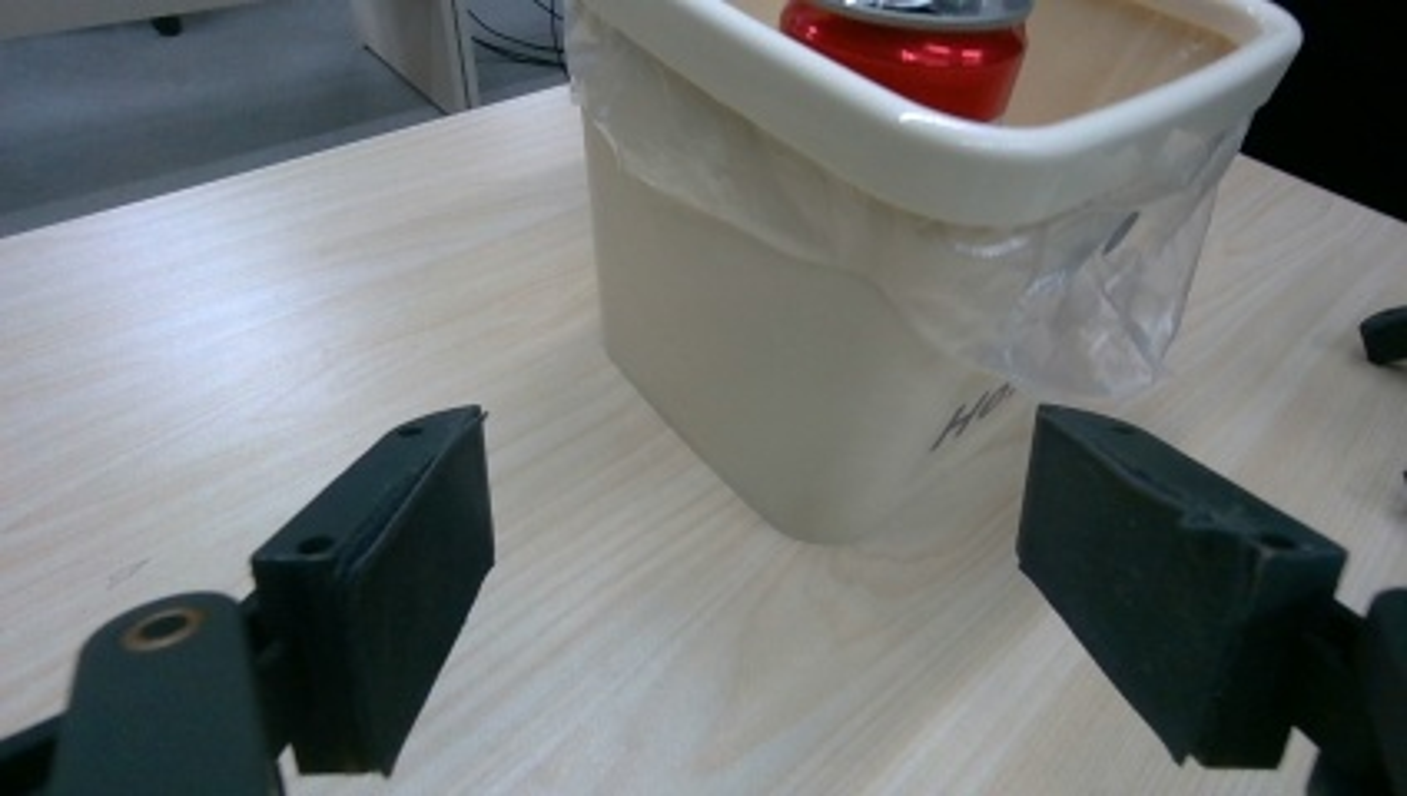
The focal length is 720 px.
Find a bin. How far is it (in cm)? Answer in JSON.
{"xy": [890, 270], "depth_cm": 15.1}
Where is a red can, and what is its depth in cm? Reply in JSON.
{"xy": [934, 48], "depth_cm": 14.8}
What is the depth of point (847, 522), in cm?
23.3
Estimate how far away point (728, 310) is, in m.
0.20
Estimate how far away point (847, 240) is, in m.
0.15
